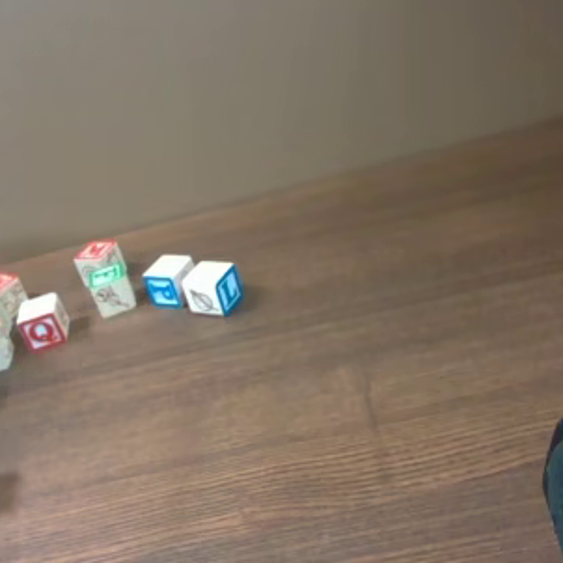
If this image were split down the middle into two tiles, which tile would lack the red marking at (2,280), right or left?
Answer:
Right
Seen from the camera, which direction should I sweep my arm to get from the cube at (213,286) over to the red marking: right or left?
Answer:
Left
